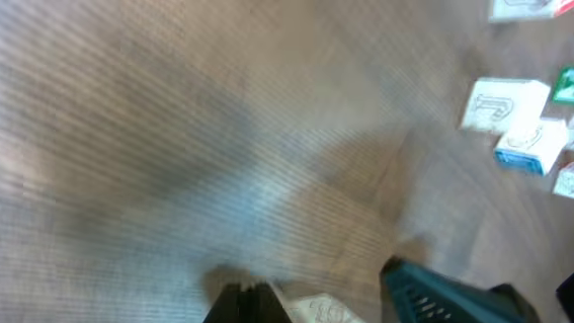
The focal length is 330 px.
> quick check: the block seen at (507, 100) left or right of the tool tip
right
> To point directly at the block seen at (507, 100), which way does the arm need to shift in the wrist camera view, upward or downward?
up
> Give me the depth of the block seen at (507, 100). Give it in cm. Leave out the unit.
18.4
